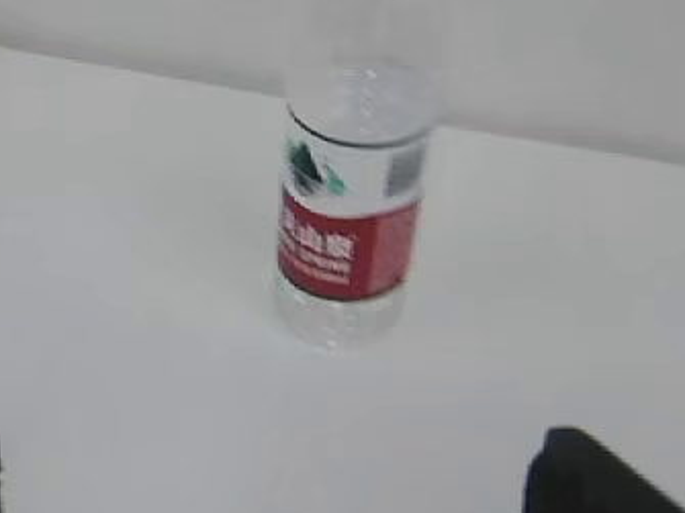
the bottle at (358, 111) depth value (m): 0.381
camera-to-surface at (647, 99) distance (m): 0.608
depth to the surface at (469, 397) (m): 0.454
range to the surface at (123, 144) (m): 0.578
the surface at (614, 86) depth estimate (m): 0.607
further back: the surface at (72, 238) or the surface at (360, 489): surface at (72, 238)
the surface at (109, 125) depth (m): 0.590
